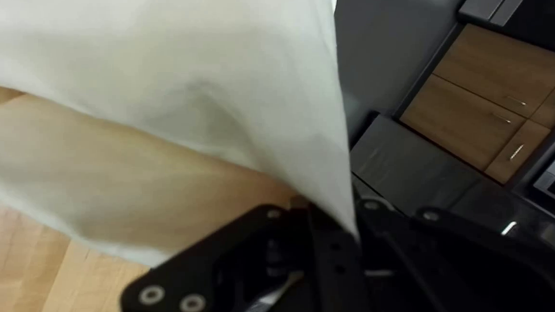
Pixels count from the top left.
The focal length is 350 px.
[request] Which object lies further away from the lens, pixel x=368, y=188 or pixel x=307, y=182?
A: pixel x=368, y=188 B: pixel x=307, y=182
[reply] A
[request] For pixel x=398, y=42 and pixel x=87, y=290, which is farther from the camera?
A: pixel x=87, y=290 B: pixel x=398, y=42
[reply] B
[request] Camera-to-pixel x=354, y=118 range?
A: 1.2 meters B: 2.0 meters C: 3.3 meters
[reply] B
